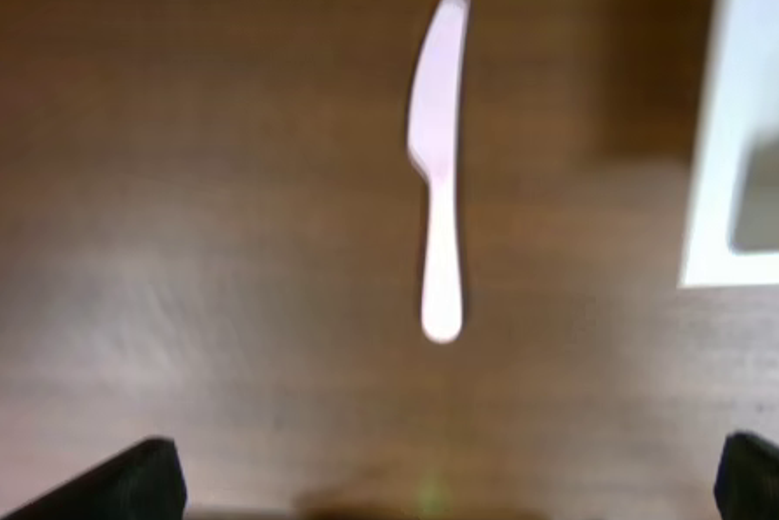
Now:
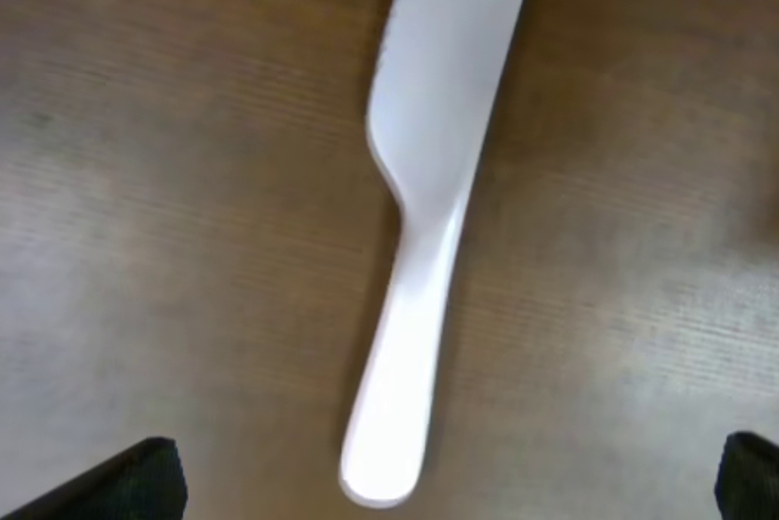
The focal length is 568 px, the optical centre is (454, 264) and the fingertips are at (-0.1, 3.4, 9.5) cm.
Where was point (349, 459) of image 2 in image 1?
[425, 314]
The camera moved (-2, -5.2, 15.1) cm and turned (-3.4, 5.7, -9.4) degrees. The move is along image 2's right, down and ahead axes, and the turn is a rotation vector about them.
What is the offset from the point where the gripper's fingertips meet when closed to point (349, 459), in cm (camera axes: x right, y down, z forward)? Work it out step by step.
Same point in image 1: (425, 314)
Lens distortion: small
Without the rotation = (425, 314) rotated by (3.4, -5.7, 9.4) degrees = (363, 271)
Shift in y = 271 - 459 = -188 px
Pixels from centre = 271 - 264 = 7 px
Depth = (focal length · move down - pixels from centre · move ahead) / shift = (568 · (-5.2) - 7 · 15.1) / (-188) = (-2953.6 - 105.7) / (-188) = -3059.3 / (-188) = 16.3 cm
Right of the camera = (x - centre x) · depth / focal length = (349 - 454) · 16.3 / 568 = -3.0 cm
Down from the camera = (y - centre y) · depth / focal length = (459 - 264) · 16.3 / 568 = 5.6 cm
Offset = (right, down, depth) - fingertips = (-3.0, 5.6, 16.3) - (-0.1, 3.4, 9.5) = (-2.9, 2.2, 6.8) cm
Between the fingers? no
